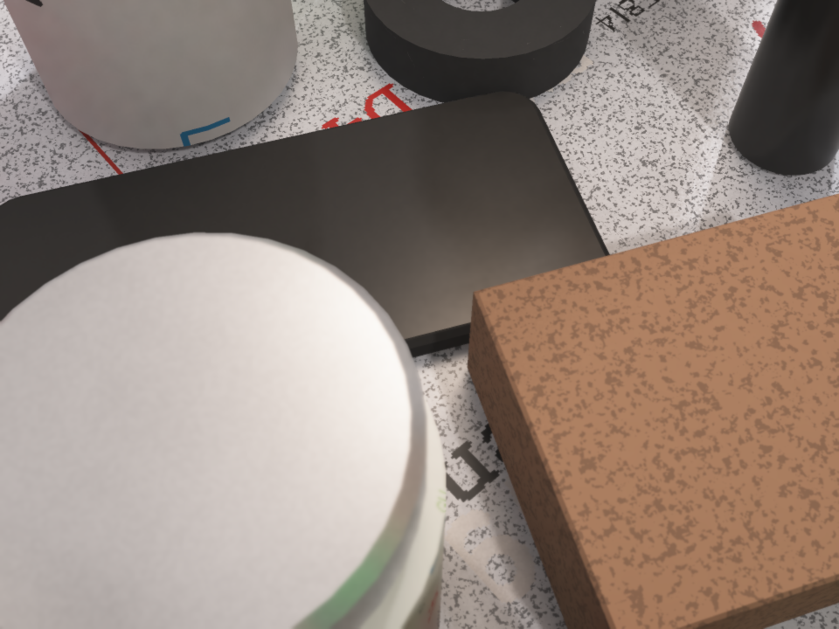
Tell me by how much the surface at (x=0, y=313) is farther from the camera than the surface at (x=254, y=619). 13 cm.
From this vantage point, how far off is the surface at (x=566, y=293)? 20 cm.
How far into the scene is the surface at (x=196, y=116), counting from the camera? 25 cm.
